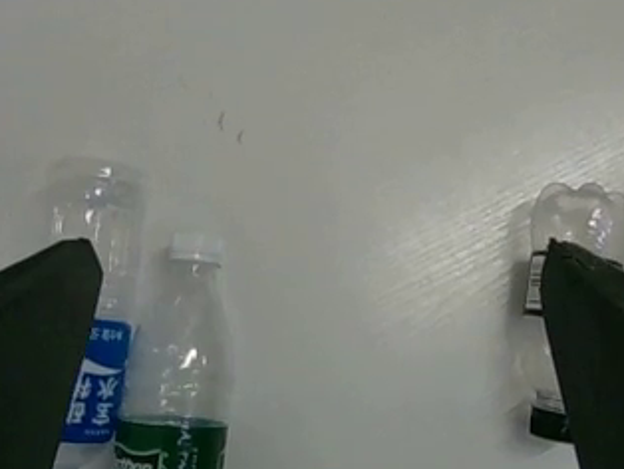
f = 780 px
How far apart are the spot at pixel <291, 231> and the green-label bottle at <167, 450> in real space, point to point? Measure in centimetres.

About 15.6 cm

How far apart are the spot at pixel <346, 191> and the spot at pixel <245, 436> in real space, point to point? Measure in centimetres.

About 16.8 cm

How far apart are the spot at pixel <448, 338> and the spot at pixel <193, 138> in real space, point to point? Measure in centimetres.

About 21.5 cm

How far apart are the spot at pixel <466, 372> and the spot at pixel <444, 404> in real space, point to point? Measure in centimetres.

About 2.4 cm

